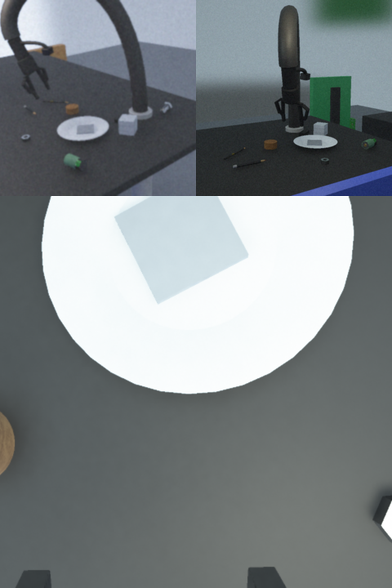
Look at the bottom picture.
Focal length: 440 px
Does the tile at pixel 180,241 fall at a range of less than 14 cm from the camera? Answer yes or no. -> no
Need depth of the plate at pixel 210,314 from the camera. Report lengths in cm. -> 27.4 cm
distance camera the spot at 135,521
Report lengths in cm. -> 27.3 cm
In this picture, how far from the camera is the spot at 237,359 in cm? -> 26.4 cm
